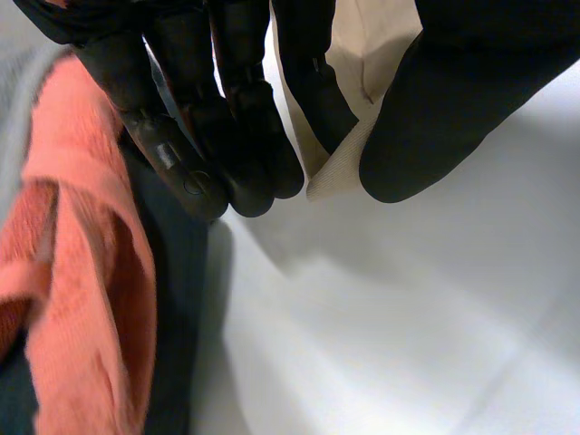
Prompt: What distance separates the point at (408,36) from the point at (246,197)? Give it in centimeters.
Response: 10.7 cm.

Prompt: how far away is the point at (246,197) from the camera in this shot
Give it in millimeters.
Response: 118 mm.

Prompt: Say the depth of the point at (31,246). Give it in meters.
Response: 0.158 m.

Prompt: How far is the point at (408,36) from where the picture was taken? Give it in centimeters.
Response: 15.7 cm.

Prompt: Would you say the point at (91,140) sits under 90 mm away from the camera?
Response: No.

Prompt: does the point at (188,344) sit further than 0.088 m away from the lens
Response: Yes.

